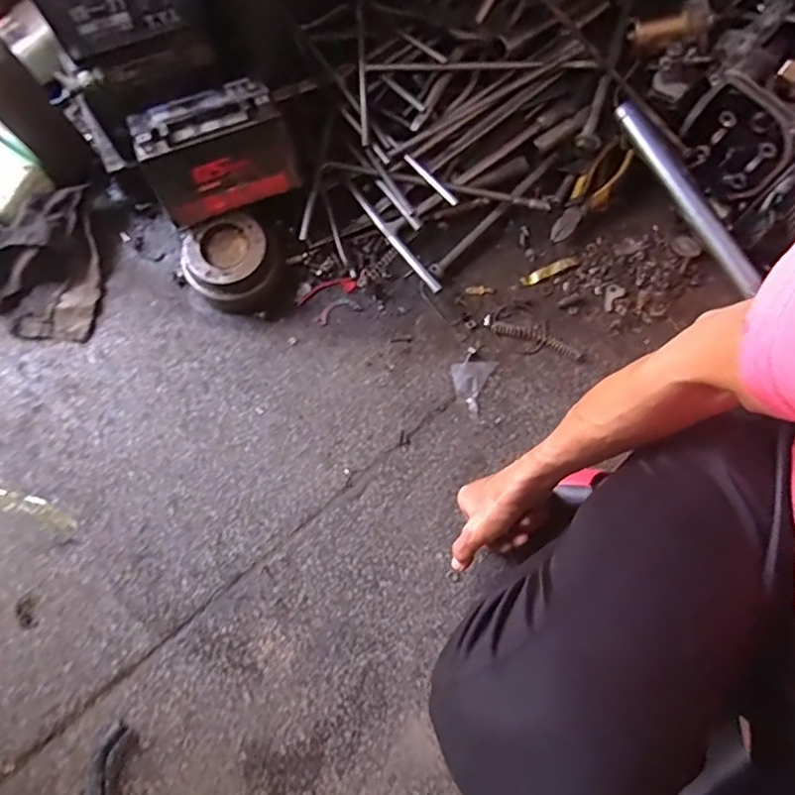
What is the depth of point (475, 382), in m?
0.642
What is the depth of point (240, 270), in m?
0.615
